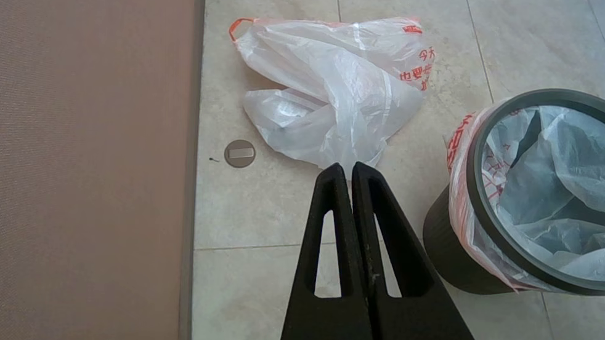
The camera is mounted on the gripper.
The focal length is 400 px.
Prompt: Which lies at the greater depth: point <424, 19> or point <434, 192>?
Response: Point <424, 19>.

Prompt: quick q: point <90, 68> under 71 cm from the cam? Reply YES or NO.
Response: YES.

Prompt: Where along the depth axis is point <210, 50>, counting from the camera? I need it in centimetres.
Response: 86.9 cm.

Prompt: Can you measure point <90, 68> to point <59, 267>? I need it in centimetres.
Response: 18.3 cm.

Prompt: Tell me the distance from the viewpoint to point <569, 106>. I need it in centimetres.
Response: 51.2 cm.

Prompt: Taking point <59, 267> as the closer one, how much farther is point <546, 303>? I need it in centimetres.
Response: 39.5 cm.

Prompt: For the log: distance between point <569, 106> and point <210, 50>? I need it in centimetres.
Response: 67.2 cm.

